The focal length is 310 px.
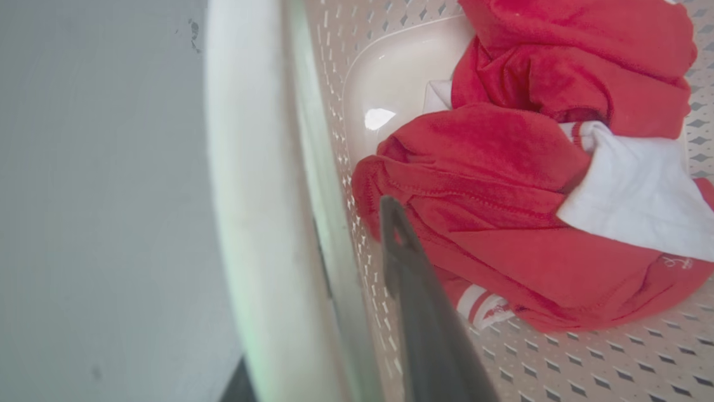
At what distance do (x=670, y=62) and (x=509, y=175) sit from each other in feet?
0.401

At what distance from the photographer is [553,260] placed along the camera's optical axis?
173 mm

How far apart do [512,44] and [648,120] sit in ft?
0.305

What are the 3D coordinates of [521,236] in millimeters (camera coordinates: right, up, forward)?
(95, -20, 176)

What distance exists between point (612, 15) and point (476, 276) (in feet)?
0.583

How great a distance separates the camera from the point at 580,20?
0.572 ft

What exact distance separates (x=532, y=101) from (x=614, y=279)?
115mm

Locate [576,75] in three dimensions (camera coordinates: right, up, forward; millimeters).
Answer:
(126, 72, 169)

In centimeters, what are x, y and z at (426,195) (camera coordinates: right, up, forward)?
(4.3, 0.4, 19.5)

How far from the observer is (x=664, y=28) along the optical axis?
0.556 feet

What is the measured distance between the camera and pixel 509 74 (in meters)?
0.195

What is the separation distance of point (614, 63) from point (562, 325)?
0.534 feet

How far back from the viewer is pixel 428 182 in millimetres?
193

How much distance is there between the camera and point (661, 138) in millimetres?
174

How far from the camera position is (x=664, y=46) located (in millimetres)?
170

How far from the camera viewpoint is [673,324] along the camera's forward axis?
178 millimetres

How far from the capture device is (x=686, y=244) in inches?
6.68

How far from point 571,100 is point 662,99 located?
0.200 feet
